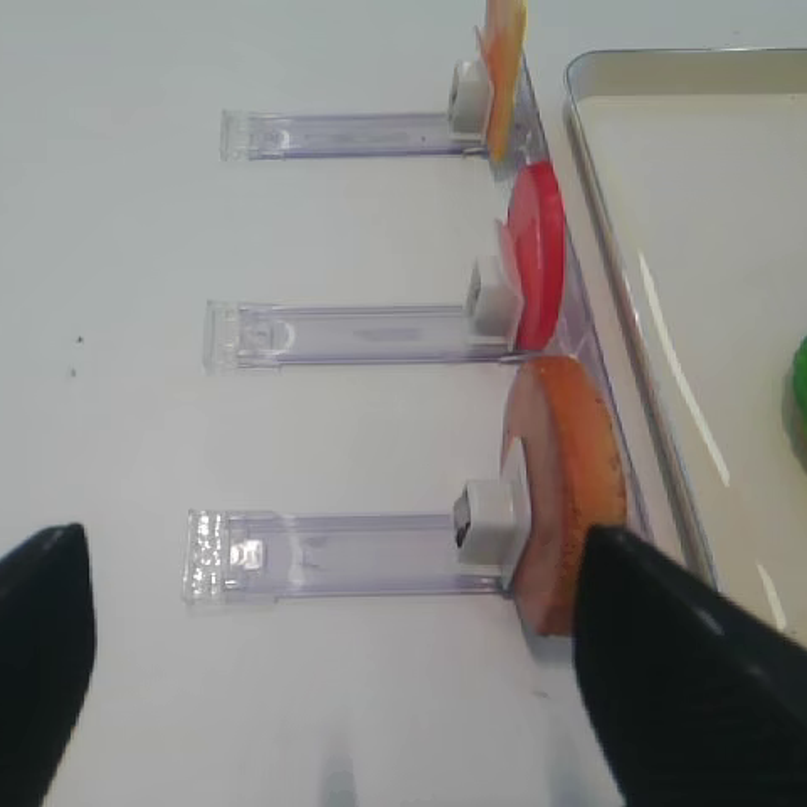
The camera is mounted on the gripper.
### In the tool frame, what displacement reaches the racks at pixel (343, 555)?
Right: 0.7 centimeters, down: 12.7 centimeters, forward: 18.5 centimeters.

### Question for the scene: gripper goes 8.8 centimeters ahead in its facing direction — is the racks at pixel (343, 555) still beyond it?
Yep.

